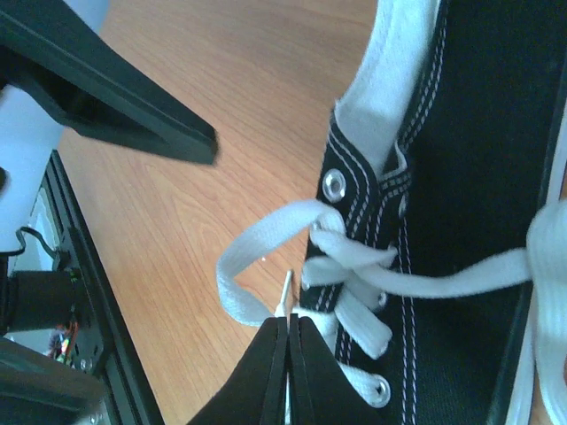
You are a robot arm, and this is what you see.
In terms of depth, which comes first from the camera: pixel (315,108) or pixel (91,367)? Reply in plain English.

Pixel (315,108), I think.

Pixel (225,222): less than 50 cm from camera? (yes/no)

yes

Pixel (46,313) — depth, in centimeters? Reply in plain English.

That's 34.9 cm.

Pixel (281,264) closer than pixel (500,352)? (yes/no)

no

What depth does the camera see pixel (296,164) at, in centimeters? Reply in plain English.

Roughly 20.2 cm from the viewpoint.

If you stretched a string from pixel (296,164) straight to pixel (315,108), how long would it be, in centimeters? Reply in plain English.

About 3.4 cm apart.

